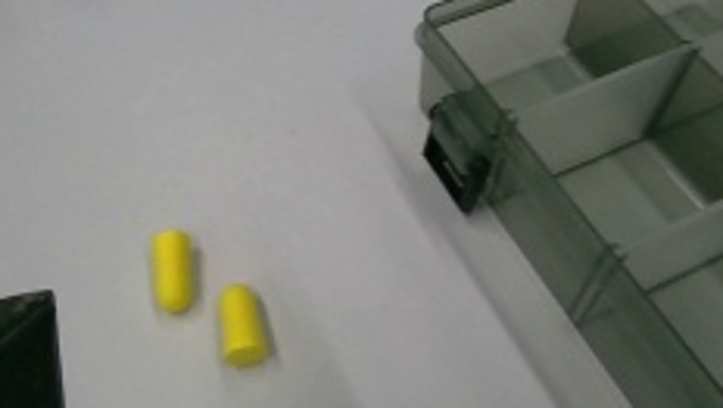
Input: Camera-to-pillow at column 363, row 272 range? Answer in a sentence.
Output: This image doesn't seem to have a pillow in it.
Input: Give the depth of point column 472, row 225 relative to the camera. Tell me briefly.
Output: Looks like 222 mm.
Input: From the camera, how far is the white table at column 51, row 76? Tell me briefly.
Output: Somewhere near 266 mm.
